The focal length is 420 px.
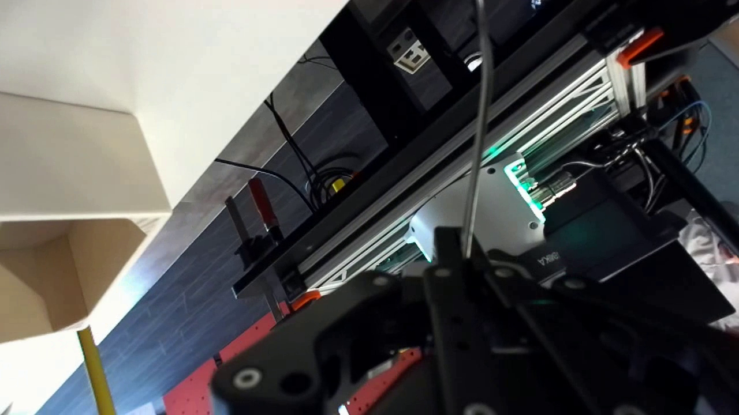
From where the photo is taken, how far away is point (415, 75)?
1.558 m

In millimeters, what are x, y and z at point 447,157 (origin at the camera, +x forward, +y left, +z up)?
(458, -81, 56)

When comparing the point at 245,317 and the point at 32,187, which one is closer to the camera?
the point at 32,187

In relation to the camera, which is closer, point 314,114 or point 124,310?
point 314,114

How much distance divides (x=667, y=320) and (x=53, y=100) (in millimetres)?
245

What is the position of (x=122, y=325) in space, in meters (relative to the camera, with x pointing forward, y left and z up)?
(2.875, 1.697, -0.794)

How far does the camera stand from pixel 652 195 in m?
0.691

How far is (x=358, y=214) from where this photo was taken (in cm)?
50.9

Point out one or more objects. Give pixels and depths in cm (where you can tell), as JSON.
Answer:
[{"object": "thin handle", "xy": [478, 132]}, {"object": "box", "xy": [75, 161], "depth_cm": 18.1}]

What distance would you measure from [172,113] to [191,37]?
1.98 inches

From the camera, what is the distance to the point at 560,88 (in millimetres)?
398

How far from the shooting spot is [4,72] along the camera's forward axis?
0.558ft

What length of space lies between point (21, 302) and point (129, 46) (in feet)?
0.567

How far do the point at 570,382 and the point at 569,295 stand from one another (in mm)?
42

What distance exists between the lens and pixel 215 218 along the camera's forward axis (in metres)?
2.226

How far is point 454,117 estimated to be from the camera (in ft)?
1.384

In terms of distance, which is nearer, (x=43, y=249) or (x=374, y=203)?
(x=43, y=249)

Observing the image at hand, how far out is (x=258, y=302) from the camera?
3853 millimetres
